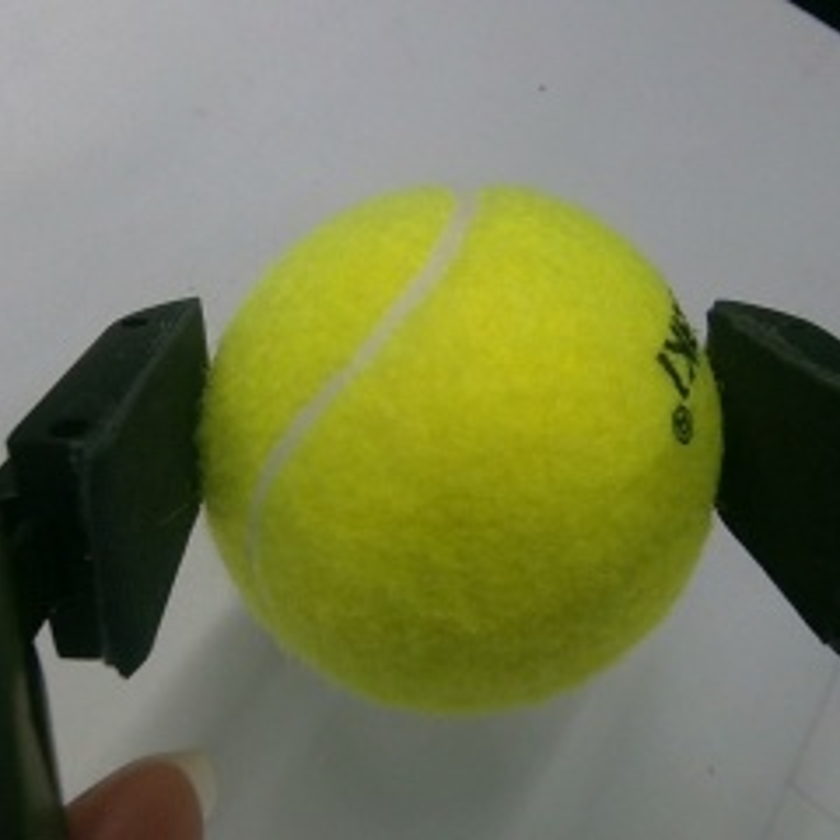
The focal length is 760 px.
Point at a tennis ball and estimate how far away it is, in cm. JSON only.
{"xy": [460, 428], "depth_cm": 8.2}
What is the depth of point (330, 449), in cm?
8.6
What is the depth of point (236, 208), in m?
0.20
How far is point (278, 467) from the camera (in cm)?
8.9
